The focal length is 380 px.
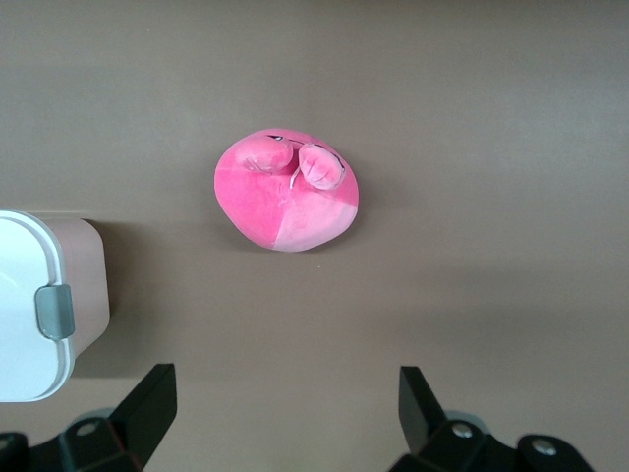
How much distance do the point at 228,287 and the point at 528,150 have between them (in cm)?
49.2

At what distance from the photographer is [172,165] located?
565 millimetres

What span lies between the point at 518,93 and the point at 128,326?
687 mm

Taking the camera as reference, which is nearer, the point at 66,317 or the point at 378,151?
the point at 66,317

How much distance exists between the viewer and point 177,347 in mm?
606

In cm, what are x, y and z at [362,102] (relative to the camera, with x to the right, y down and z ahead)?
(6.5, -19.4, 54.7)

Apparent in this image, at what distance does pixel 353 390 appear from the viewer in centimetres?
61.0

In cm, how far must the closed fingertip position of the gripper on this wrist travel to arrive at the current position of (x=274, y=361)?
46.6

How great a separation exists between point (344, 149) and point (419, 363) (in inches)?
13.86

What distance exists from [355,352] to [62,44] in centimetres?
63.0

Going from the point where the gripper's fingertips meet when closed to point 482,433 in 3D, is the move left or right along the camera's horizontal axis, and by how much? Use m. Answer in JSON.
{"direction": "right", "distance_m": 0.056}

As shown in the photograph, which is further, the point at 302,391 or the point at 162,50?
the point at 302,391

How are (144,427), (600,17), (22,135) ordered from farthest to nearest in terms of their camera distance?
(22,135), (600,17), (144,427)

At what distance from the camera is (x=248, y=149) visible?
1.237 ft

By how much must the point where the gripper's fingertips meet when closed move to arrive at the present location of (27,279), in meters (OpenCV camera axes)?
(-0.325, -0.011, 0.272)

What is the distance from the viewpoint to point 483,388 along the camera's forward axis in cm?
60.5

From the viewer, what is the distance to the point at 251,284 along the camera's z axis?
0.589 m

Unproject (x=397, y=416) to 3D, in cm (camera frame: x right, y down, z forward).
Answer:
(13.1, 29.1, 61.4)

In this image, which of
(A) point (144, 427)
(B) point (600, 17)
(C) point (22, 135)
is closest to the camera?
(A) point (144, 427)

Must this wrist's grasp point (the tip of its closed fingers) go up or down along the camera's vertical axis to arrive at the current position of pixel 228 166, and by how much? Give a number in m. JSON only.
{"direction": "up", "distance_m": 0.145}

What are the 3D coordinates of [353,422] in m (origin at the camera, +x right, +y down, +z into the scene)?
(0.059, 0.302, 0.618)

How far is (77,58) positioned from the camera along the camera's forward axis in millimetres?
545

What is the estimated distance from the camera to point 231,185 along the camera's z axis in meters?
0.457

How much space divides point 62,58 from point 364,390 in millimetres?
676

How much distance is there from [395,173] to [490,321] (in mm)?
274

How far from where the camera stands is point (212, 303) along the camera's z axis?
594 millimetres
